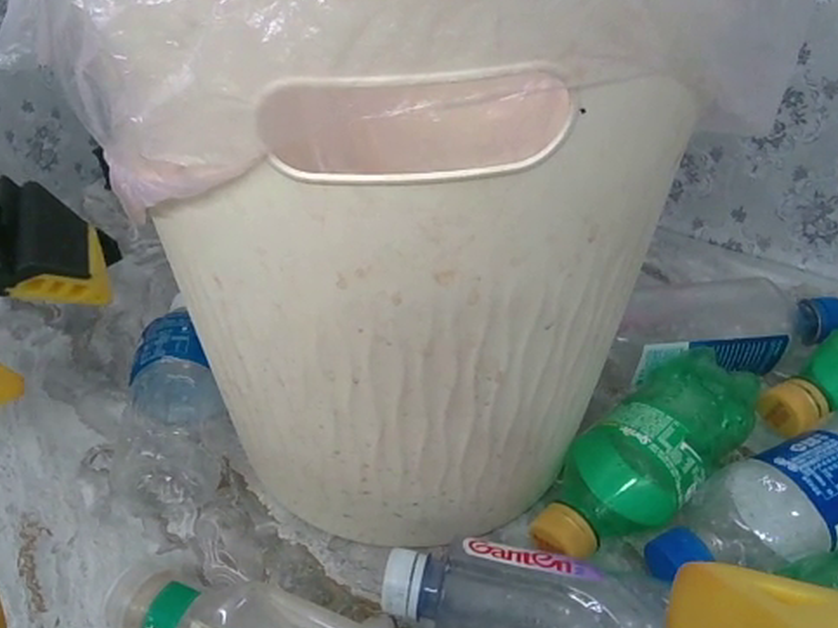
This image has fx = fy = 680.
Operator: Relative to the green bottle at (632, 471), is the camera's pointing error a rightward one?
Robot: no
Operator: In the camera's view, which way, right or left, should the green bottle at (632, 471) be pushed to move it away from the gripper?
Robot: right
